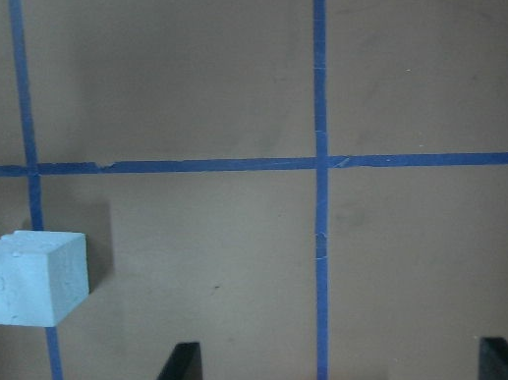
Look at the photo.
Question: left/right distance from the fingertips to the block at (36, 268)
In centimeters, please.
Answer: 21 centimeters left

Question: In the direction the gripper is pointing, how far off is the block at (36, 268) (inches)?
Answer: 7 inches

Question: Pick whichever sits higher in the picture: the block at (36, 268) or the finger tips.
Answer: the block at (36, 268)

